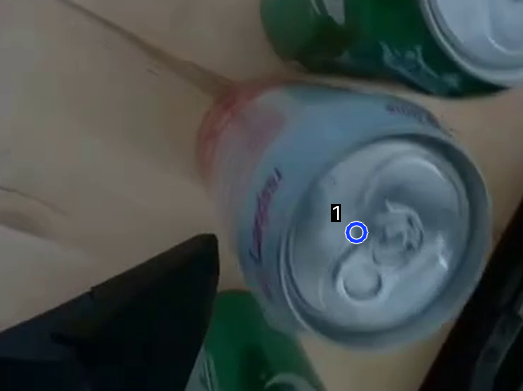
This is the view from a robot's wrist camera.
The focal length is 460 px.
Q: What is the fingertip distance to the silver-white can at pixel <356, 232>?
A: 1.2 centimeters
